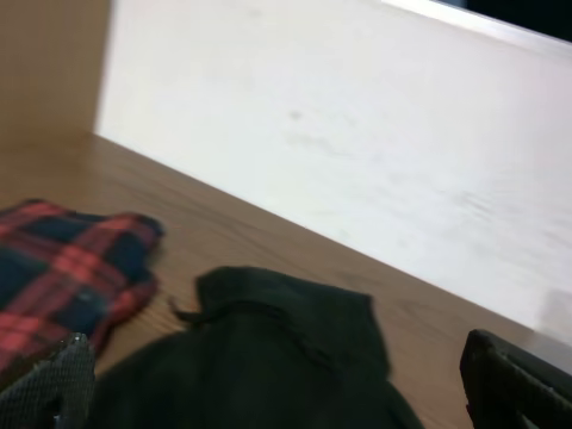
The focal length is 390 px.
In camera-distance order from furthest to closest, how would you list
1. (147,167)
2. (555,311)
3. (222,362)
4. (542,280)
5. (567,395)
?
(147,167) → (542,280) → (555,311) → (222,362) → (567,395)

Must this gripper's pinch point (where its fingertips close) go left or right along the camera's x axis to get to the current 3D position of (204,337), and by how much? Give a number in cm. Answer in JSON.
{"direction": "left", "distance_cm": 5.9}

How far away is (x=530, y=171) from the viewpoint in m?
0.537

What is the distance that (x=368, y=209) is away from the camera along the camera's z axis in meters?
0.616

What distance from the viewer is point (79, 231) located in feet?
1.129

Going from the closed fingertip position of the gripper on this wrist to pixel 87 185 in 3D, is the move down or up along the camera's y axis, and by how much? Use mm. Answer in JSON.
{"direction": "up", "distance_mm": 75}

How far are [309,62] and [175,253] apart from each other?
0.335 meters

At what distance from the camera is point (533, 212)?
0.554 metres

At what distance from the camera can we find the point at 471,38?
1.662 ft

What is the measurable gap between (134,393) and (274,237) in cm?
35.7

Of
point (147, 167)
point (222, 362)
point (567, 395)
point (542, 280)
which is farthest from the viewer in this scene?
point (147, 167)

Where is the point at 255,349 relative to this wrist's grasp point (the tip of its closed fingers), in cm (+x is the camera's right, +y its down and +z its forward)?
(-1.8, 7.0, 20.1)

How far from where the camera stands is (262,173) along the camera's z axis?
25.38 inches

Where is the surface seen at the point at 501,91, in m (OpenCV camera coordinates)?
(0.281, -0.162, 0.516)

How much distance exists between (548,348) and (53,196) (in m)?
0.569

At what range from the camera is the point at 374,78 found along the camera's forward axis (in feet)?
1.814

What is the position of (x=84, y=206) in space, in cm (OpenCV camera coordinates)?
(-26.0, -1.0, 48.5)

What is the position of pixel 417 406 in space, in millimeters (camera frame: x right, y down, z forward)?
(127, 186, 377)

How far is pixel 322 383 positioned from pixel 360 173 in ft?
1.213

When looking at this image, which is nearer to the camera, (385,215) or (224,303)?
(224,303)

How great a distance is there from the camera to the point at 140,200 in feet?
1.796

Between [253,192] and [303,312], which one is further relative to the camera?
[253,192]

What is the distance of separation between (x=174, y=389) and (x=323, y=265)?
1.110ft

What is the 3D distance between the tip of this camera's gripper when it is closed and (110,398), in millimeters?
203

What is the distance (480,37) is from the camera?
50.4cm

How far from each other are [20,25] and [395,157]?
550 mm

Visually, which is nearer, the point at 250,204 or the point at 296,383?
the point at 296,383
